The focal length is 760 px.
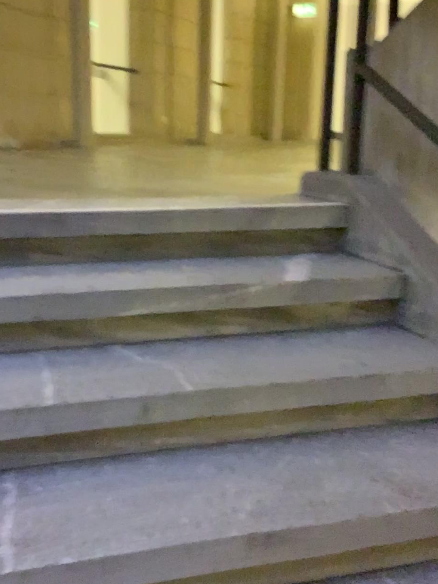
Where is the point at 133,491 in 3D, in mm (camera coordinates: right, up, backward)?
(-166, -388, -1467)

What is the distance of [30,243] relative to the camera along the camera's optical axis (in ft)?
6.92

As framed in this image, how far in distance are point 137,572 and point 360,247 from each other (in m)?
1.27

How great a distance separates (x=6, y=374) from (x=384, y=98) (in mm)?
1347

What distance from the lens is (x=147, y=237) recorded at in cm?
218

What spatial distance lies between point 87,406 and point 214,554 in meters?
0.40

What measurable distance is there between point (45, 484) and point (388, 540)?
0.68m

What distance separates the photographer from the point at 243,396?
1660mm

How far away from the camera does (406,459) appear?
64.7 inches

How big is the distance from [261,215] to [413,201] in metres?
0.52

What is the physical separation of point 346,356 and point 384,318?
1.11 feet

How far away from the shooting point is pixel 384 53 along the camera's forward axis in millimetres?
2392

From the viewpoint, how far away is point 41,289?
5.84 feet

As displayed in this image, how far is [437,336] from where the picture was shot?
1.95 metres

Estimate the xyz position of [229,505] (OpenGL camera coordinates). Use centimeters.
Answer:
(2, -40, -143)

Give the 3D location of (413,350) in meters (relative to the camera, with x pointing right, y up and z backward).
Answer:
(0.48, -0.15, -1.92)

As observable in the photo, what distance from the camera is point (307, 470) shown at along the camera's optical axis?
1.58 meters

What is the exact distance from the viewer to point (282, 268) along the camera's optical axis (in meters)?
2.08
